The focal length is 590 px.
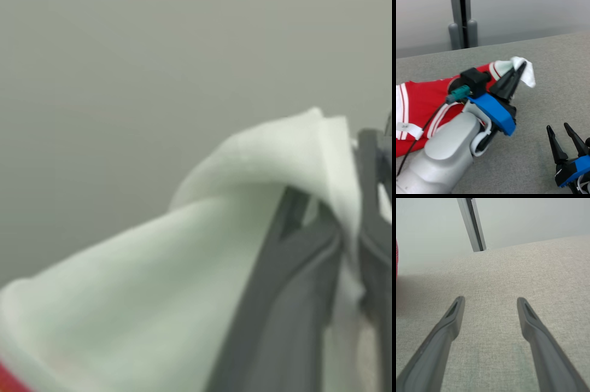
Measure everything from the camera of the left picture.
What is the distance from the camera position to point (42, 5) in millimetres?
603

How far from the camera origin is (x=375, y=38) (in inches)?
34.89

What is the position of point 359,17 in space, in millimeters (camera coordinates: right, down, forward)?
(244, -274, 867)

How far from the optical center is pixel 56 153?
69.6 cm

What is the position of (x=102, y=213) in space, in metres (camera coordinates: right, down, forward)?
(-0.107, 0.018, 0.775)

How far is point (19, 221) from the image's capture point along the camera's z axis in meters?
0.714

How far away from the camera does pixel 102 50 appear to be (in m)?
0.664

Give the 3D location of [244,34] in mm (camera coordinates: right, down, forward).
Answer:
(58, -208, 762)

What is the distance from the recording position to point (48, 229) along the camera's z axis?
74.2 centimetres

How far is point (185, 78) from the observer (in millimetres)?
743

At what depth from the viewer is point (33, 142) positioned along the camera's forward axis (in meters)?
0.673

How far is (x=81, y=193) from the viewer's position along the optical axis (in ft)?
2.435
